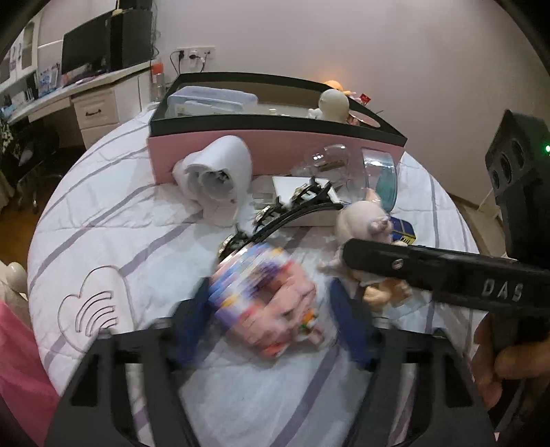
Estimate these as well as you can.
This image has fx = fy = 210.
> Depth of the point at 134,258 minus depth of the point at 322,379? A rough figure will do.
3 cm
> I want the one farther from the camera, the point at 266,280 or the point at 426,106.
the point at 426,106
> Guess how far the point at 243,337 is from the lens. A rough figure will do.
9 cm
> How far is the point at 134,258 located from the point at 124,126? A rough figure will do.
24 cm
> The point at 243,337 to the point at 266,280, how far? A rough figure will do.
3 cm
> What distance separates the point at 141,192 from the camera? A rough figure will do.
15 cm
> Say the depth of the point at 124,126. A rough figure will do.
23 cm
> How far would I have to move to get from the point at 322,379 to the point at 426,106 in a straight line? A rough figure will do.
189 cm
